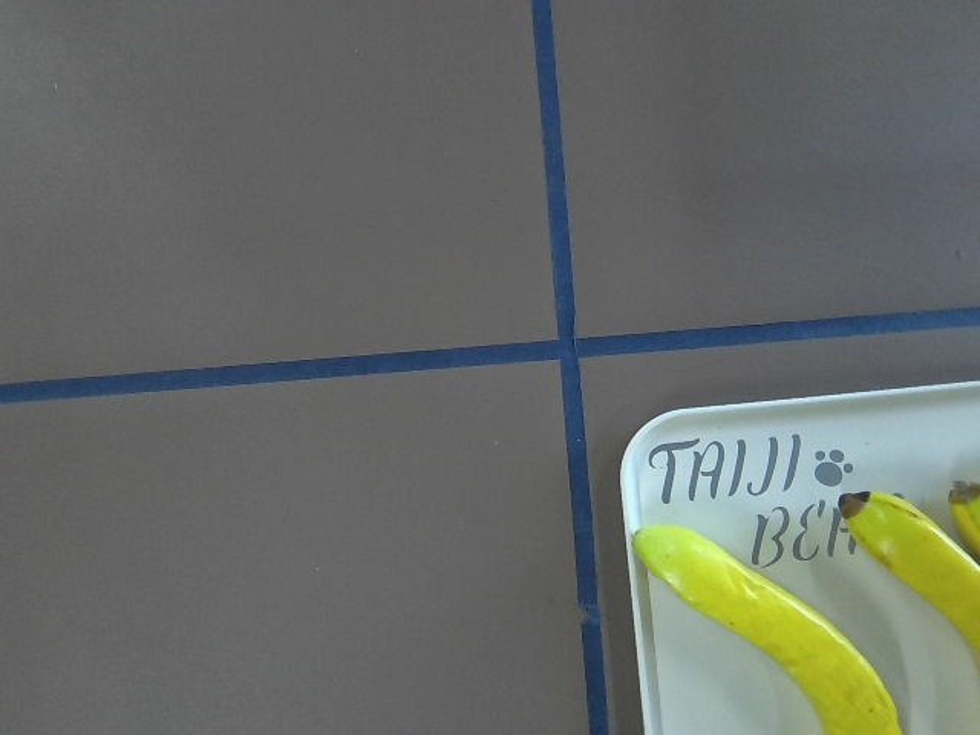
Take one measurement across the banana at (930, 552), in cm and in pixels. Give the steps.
Real size ≈ 2.9 cm
Edge pixels: (904, 581), (945, 536)
Size in the image = √((945 − 904)² + (581 − 536)²) = 61 px
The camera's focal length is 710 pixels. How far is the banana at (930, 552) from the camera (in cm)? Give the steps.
Depth = focal length × real size / size in the image = 710 × 2.9 / 61 = 33.8 cm
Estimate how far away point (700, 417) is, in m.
0.360
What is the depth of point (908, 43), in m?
0.367
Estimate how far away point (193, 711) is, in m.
0.361
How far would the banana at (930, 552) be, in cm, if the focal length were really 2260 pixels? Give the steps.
Depth = focal length × real size / size in the image = 2260 × 2.9 / 61 = 107.4 cm
